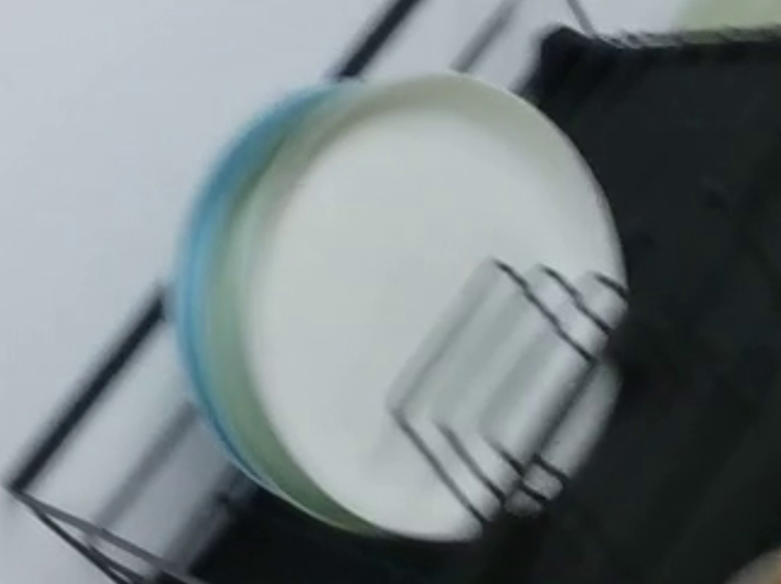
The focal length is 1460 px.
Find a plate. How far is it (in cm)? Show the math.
Location: (435, 178)
Edge pixels: (300, 468), (523, 102)
Size in pixels = sqrt((523 - 300)**2 + (468 - 102)**2) = 429 px
Physical size ~ 18.0 cm
Depth = focal length * physical size / size in pixels = 1460 * 18.0 / 429 = 61.3 cm
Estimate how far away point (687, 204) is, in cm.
70.9
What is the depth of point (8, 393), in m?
0.680
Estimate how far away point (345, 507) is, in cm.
58.2
